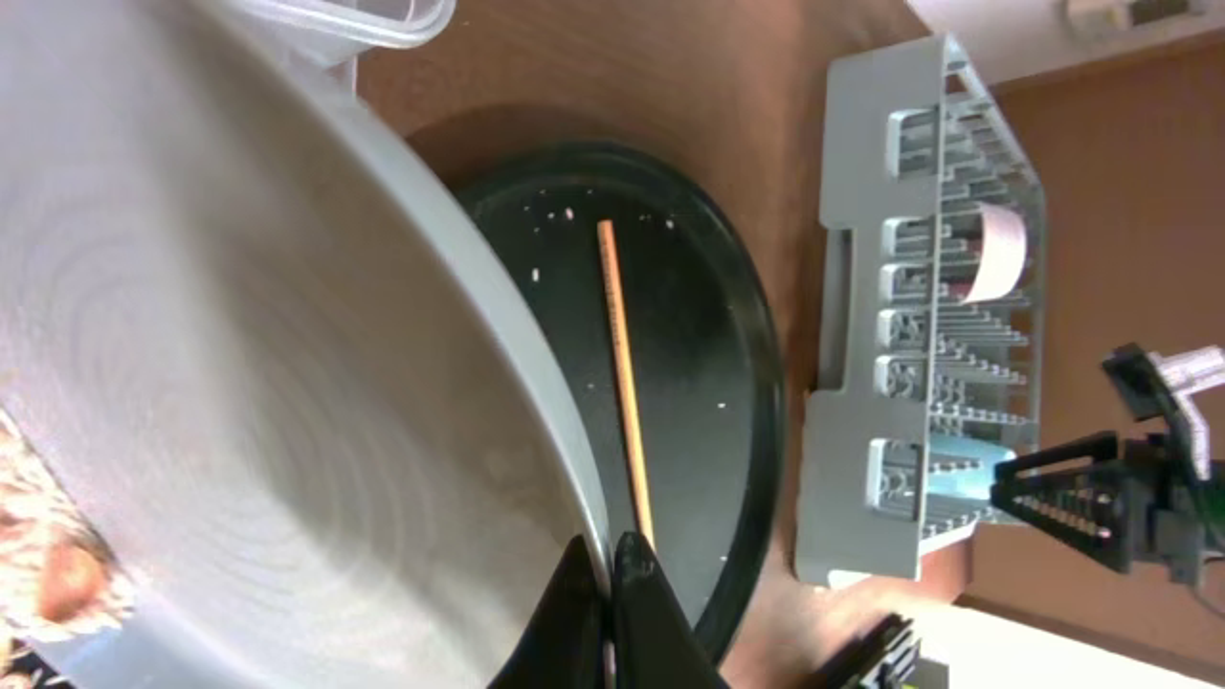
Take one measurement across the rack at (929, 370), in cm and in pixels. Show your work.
Physical size ≈ 45.3 cm
Edge pixels: (910, 577), (948, 37)
Size in pixels = √((948 - 910)² + (577 - 37)²) = 541 px
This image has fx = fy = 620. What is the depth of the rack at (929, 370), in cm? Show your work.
Depth = focal length × physical size / size in pixels = 620 × 45.3 / 541 = 51.9 cm
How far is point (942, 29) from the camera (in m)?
0.79
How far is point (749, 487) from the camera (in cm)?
48.6
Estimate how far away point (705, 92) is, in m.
0.45
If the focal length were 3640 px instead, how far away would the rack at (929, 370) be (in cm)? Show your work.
Depth = focal length × physical size / size in pixels = 3640 × 45.3 / 541 = 304.8 cm
